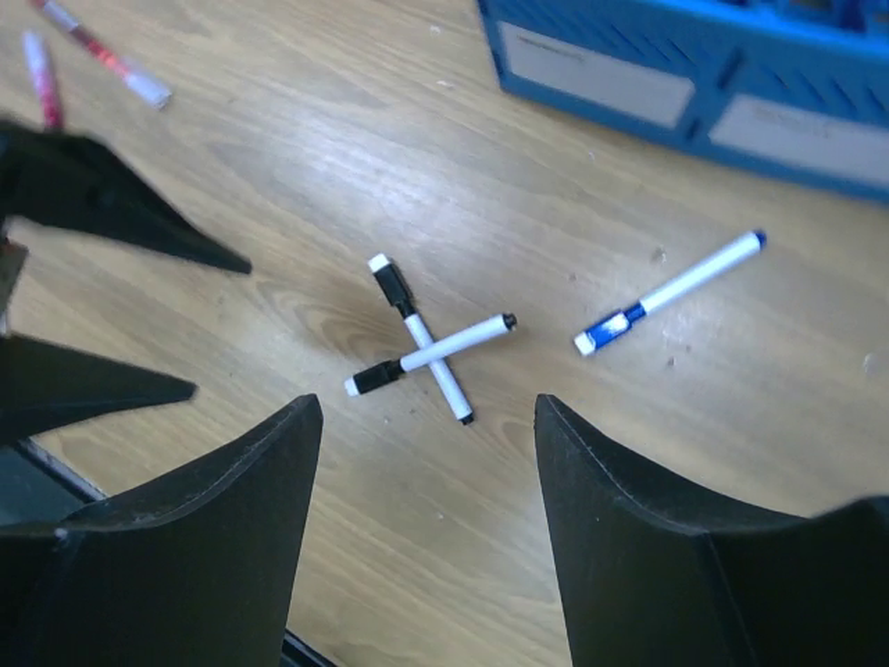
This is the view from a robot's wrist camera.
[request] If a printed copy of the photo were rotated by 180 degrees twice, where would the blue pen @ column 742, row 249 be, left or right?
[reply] Right
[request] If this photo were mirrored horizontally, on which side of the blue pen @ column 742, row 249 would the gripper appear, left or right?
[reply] Right
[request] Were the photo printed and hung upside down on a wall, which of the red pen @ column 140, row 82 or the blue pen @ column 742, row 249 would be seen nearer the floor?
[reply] The red pen
